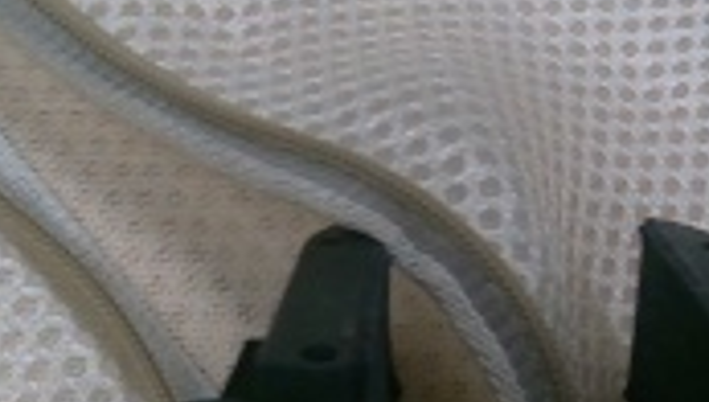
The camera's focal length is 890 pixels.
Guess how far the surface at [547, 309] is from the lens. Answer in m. 0.093
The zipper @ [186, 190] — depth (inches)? 4.0
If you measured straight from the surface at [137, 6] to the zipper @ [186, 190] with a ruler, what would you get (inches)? 1.0
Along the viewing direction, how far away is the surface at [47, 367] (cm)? 9.6
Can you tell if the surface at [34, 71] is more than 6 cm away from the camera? Yes
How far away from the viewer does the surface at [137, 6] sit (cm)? 11.2
